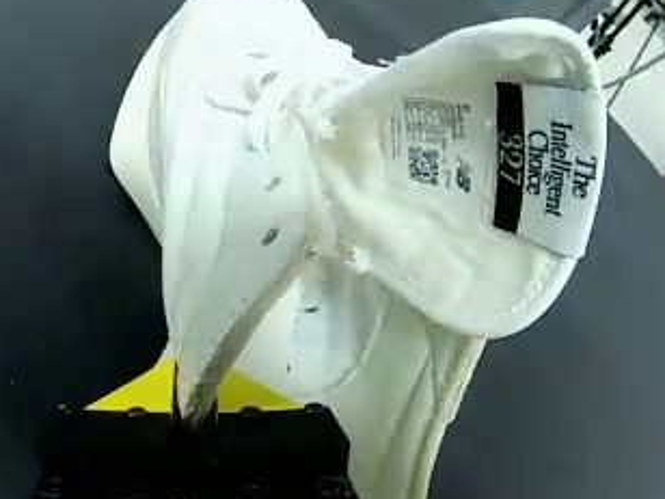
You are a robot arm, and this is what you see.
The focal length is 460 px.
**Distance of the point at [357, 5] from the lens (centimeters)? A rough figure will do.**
about 33 cm

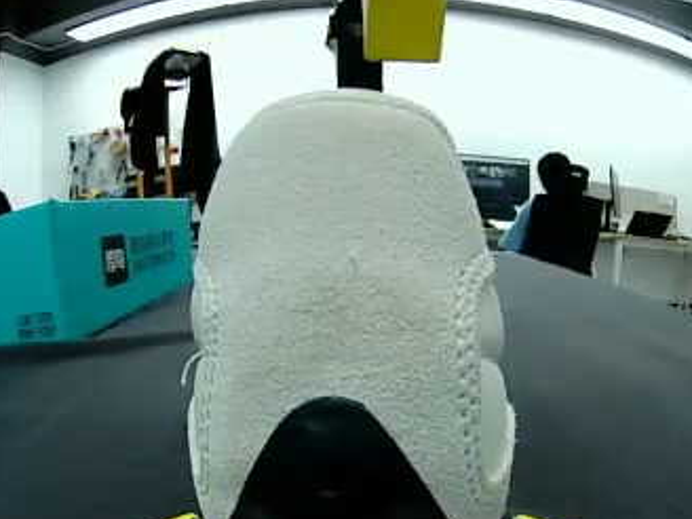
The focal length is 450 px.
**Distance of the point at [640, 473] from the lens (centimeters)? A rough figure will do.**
about 14 cm

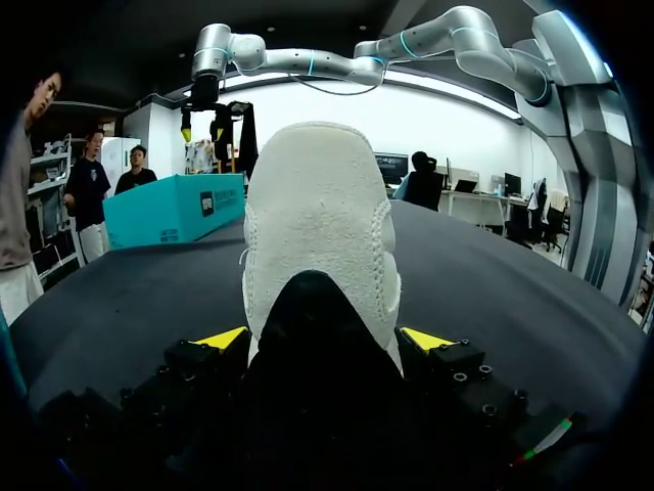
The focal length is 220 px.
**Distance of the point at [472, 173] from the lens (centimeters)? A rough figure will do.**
about 297 cm

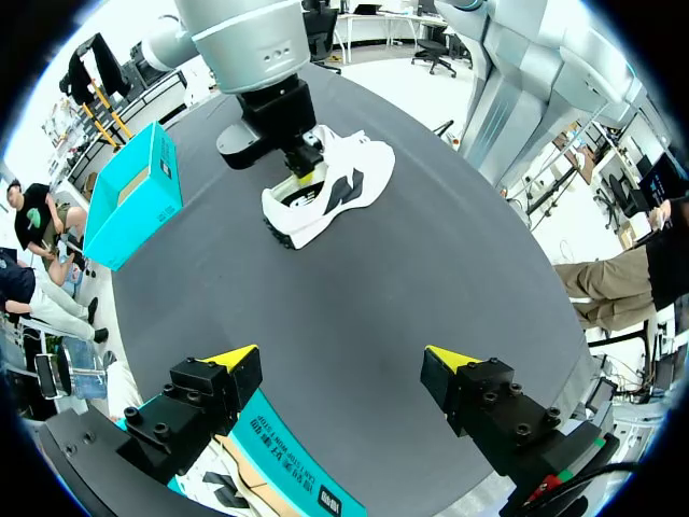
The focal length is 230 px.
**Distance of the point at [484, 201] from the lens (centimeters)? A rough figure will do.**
about 43 cm

